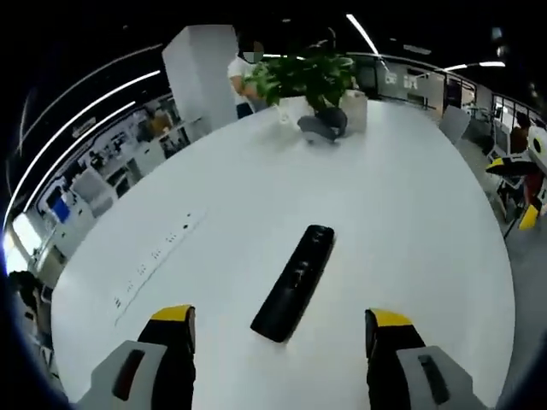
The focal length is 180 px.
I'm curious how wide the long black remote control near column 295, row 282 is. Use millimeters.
approx. 42mm
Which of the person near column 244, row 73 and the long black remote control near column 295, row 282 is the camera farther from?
the person
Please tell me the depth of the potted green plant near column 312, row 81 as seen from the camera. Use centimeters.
approx. 41.1cm
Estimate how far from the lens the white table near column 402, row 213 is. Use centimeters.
approx. 24.4cm
